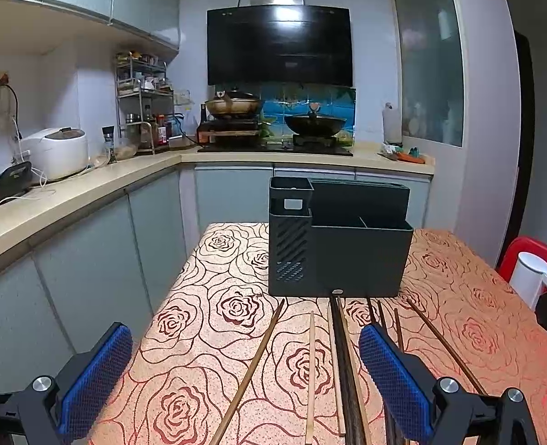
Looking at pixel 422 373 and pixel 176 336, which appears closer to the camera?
pixel 422 373

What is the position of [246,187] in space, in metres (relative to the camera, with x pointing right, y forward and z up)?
(-0.119, 1.262, 0.161)

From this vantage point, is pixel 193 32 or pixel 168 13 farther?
pixel 193 32

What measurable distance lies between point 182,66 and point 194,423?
189.5 cm

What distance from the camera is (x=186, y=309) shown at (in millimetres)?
368

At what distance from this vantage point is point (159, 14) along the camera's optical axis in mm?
1186

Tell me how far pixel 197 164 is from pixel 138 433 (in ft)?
3.884

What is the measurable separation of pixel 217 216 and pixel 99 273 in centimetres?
70.2

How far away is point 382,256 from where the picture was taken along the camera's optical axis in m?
0.379

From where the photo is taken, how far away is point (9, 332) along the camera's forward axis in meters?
0.340

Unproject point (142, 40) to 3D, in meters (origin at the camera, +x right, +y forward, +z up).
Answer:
(-0.649, 1.136, 0.991)

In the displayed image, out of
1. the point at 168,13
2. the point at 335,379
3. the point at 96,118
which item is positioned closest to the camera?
the point at 335,379

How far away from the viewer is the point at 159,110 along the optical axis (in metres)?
1.516

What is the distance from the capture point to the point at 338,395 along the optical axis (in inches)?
9.41

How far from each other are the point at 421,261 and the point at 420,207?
2.702 ft

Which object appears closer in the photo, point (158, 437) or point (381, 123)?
point (158, 437)

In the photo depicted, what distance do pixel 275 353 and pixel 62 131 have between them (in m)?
1.079

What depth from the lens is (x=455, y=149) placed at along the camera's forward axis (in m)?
0.940

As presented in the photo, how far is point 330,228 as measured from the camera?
36.7cm

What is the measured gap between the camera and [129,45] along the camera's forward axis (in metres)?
1.149

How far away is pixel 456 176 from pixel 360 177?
0.434 metres

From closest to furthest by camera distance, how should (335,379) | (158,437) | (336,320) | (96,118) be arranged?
(158,437)
(335,379)
(336,320)
(96,118)

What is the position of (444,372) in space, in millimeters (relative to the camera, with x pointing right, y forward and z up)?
(210, 253, -170)
